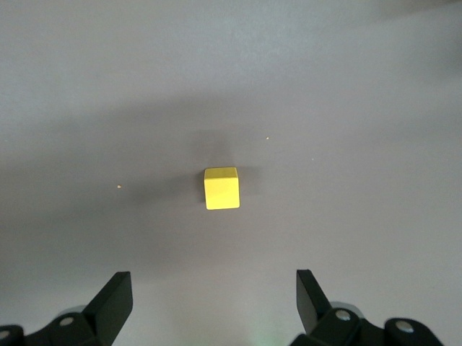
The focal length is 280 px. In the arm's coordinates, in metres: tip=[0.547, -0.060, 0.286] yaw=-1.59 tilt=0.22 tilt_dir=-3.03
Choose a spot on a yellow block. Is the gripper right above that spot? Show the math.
Yellow block: pixel (220, 180)
Going straight down, the gripper lands at: (218, 151)
Error right in the image ≈ 0.003 m
Error up in the image ≈ -0.033 m
Image right, in the arm's axes = (cos(yaw), sin(yaw)) = (cos(-1.59), sin(-1.59)) = (-0.019, -1.000)
Image up, in the arm's axes = (-sin(yaw), cos(yaw)) = (1.000, -0.019)
Move = error right × image right + error up × image up = 0.003 × (-0.019, -1.000) + (-0.033) × (1.000, -0.019) = (-0.033, -0.002) m
New position = tip + move = (0.547, -0.060) + (-0.033, -0.002) = (0.514, -0.062) m
Length of the move = √((-0.033)² + (-0.002)²) = 0.033 m
Lined up (within 0.02 m)? 0.033 ≥ 0.02, so no
